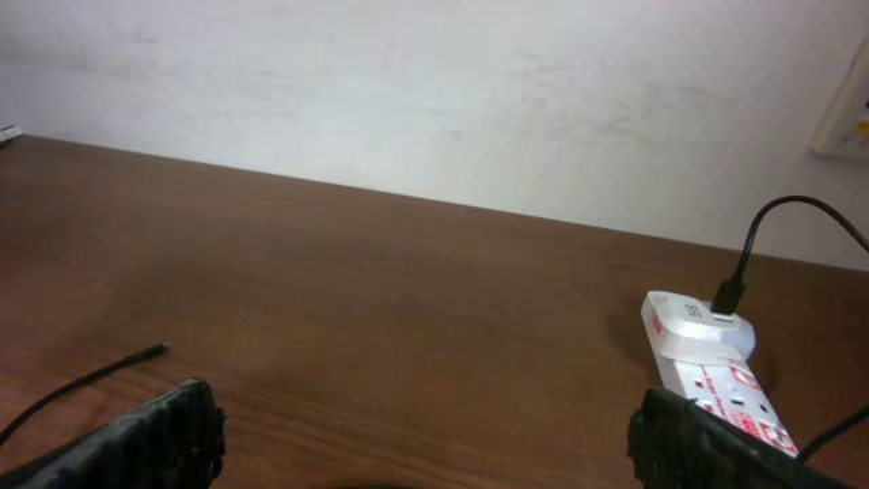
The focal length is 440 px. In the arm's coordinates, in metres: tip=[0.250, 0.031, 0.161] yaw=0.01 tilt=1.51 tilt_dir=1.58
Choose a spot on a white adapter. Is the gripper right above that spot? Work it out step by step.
White adapter: pixel (701, 341)
Spot straight below the gripper: below the picture
Error right in the picture ≈ 0.211 m
Error up in the picture ≈ 0.188 m
Picture right, in the arm's axes = (cos(yaw), sin(yaw)) = (cos(0.01), sin(0.01)) = (1.000, 0.010)
Picture up, in the arm's axes = (-sin(yaw), cos(yaw)) = (-0.010, 1.000)
Move = error right * picture right + error up * picture up = 0.211 * (1.000, 0.010) + 0.188 * (-0.010, 1.000) = (0.209, 0.190) m
New position = tip + move = (0.250, 0.031) + (0.209, 0.190) = (0.459, 0.221) m
Length of the move = sqrt(0.209^2 + 0.190^2) = 0.282 m
Lined up (within 0.02 m)? 0.282 >= 0.02, so no
